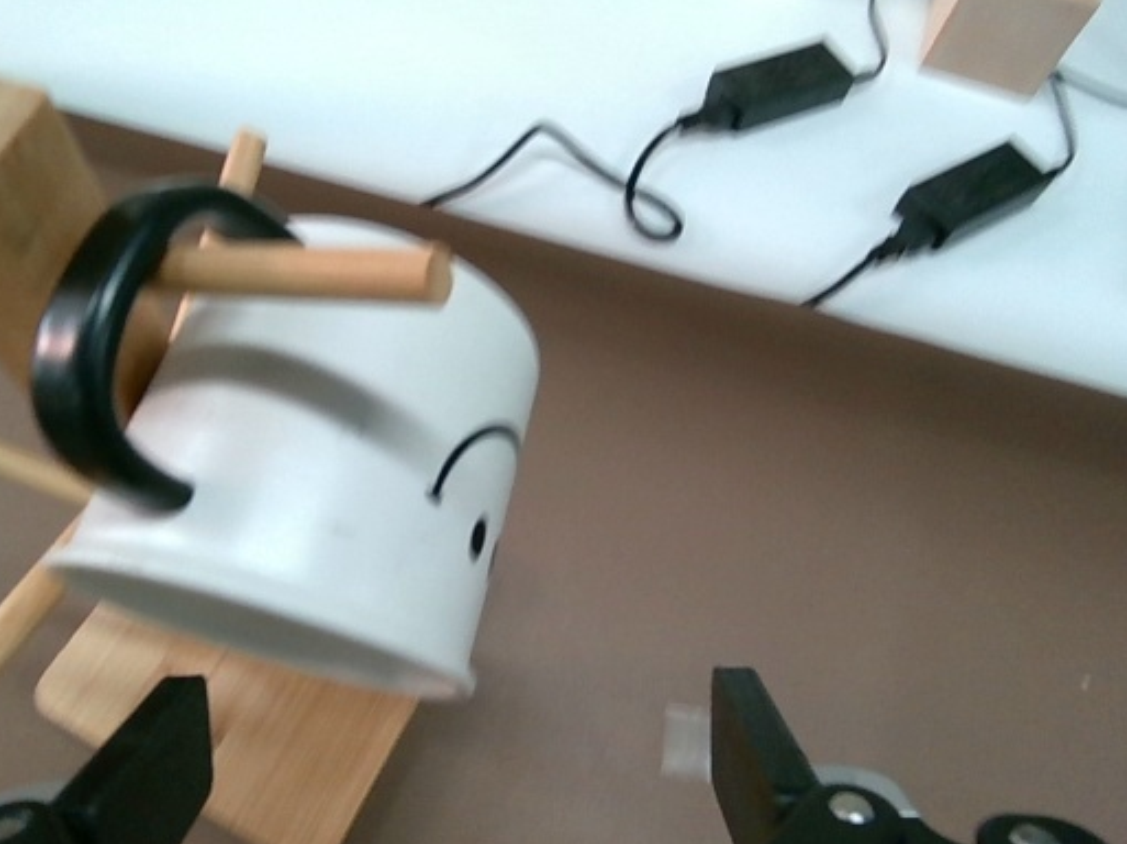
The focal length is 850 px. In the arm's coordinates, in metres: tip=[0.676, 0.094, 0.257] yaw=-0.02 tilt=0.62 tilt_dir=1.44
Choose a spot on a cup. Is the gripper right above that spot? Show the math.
Cup: pixel (337, 471)
Going straight down, the gripper lands at: (464, 698)
Error right in the image ~ -0.025 m
Error up in the image ~ 0.036 m
Image right, in the arm's axes = (cos(yaw), sin(yaw)) = (cos(-0.02), sin(-0.02)) = (1.000, -0.020)
Image up, in the arm's axes = (-sin(yaw), cos(yaw)) = (0.020, 1.000)
Move = error right * image right + error up * image up = -0.025 * (1.000, -0.020) + 0.036 * (0.020, 1.000) = (-0.024, 0.036) m
Target = tip + move = (0.676, 0.094) + (-0.024, 0.036) = (0.652, 0.130) m
Length of the move = sqrt((-0.024)**2 + 0.036**2) = 0.043 m
Lined up (within 0.02 m)? 0.043 >= 0.02, so no
